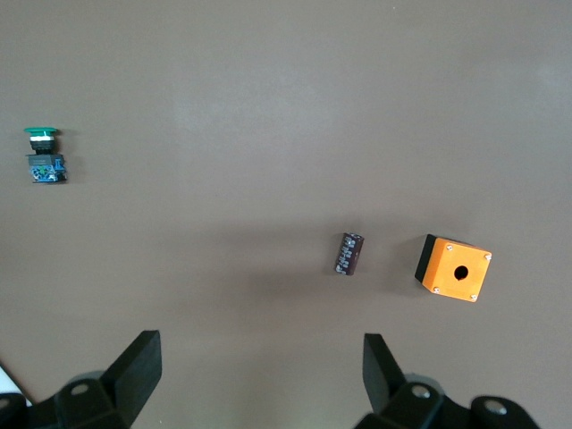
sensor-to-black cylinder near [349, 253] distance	531 mm
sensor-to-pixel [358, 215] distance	549 mm
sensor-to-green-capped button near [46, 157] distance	492 mm
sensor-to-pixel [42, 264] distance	545 mm
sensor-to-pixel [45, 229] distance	536 mm
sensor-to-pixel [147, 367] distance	137 mm
